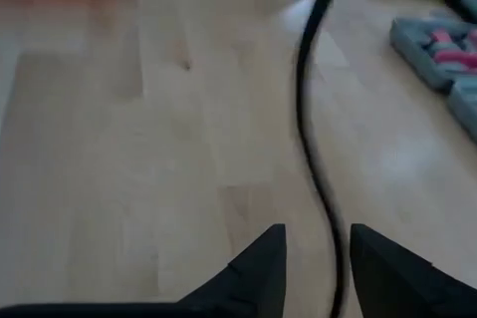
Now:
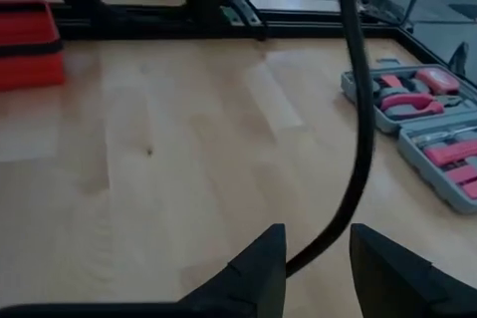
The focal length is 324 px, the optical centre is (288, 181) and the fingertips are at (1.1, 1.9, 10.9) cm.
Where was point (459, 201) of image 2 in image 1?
out of view
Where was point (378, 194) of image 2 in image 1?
[423, 147]
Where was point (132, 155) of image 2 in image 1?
[169, 67]
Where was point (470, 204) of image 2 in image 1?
out of view
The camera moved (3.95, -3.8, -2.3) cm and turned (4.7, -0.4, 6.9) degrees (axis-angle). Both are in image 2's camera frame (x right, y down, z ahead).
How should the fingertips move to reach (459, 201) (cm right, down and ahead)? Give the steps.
In image 1: out of view, so can't triangulate
Estimated depth ~ 32.4 cm
Right of the camera ~ 17.3 cm
Down from the camera ~ 2.1 cm
From the fingertips = (right, down, depth) - fingertips = (17.3, 2.1, 32.4) - (1.1, 1.9, 10.9) = (16.2, 0.2, 21.5) cm
Between the fingers? no
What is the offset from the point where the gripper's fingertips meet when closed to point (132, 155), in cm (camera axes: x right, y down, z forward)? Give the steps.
In image 1: (169, 67)
Lens distortion: small
Corrected for the turn = (169, 67) rotated by (-4.7, 0.4, -6.9) degrees = (163, 111)
Shift in y = 111 - 155 = -44 px
Pixels from centre = 111 - 181 = -70 px
Depth = (focal length * move down - pixels from centre * move ahead) / shift = (324 * (-3.8) - (-70) * (-2.3)) / (-44) = (-1231.2 - 161) / (-44) = -1392.2 / (-44) = 31.6 cm
Right of the camera = (x - centre x) * depth / focal length = (132 - 288) * 31.6 / 324 = -15.2 cm
Down from the camera = (y - centre y) * depth / focal length = (155 - 181) * 31.6 / 324 = -2.5 cm
From the fingertips = (right, down, depth) - fingertips = (-15.2, -2.5, 31.6) - (1.1, 1.9, 10.9) = (-16.3, -4.4, 20.7) cm
Between the fingers? no
